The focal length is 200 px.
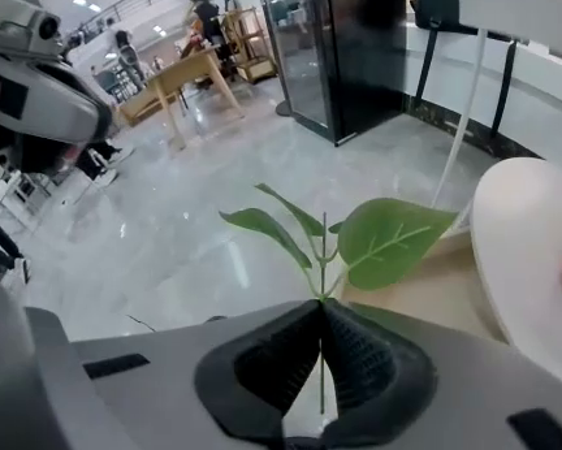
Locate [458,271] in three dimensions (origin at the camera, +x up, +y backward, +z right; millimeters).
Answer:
(-93, -260, 305)

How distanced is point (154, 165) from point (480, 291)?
1608 millimetres

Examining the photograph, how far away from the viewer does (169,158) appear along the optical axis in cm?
118.3

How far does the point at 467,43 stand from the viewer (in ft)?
0.943

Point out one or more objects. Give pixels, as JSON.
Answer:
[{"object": "green leafy sprig", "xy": [392, 237]}]

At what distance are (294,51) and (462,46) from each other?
616mm

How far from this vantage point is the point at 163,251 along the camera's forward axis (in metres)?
0.683

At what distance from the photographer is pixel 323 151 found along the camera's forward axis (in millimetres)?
742

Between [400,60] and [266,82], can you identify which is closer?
[400,60]

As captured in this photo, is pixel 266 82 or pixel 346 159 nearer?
pixel 346 159

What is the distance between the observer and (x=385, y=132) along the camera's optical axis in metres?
0.705

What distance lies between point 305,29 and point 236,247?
0.732m

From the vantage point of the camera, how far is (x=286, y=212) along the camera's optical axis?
605 mm

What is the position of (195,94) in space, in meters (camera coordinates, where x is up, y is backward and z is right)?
(1.803, -2.431, -1.297)

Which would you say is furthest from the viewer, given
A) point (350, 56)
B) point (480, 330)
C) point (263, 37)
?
point (263, 37)

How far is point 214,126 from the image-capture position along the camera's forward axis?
1.278 m

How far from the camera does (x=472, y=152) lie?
493mm

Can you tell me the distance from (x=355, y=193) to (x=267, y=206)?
0.288 meters
